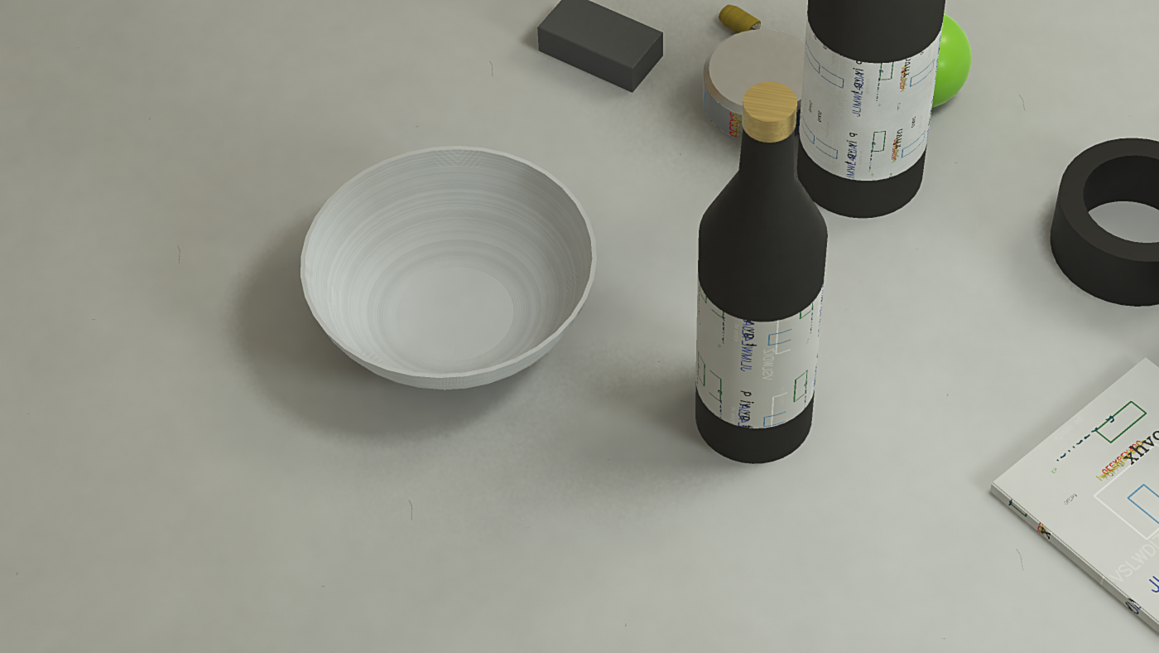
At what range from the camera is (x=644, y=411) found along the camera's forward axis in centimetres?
159.1

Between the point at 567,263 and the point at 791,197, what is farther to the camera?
the point at 567,263

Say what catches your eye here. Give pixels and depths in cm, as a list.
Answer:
- bottle (760, 293): 142.3 cm
- plug (738, 19): 178.2 cm

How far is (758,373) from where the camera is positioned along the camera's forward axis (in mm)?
1486

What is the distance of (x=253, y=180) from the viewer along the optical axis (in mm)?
1721

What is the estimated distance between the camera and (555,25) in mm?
1768

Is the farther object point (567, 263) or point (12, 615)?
point (567, 263)

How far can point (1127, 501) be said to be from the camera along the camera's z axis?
1.528 meters

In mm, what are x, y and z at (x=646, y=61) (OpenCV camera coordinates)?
(49, -191, 1759)

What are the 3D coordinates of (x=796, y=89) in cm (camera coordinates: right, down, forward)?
(15.2, -16.6, 171.1)

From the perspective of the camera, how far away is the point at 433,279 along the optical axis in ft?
5.437

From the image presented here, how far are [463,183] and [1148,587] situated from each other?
527mm

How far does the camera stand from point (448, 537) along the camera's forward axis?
60.51 inches

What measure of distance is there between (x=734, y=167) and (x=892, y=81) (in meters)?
0.174

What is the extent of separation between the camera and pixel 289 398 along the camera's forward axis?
1606mm

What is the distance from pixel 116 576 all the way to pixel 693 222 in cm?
46.2

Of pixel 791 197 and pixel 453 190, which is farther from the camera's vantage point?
pixel 453 190

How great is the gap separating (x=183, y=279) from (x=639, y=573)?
0.390m
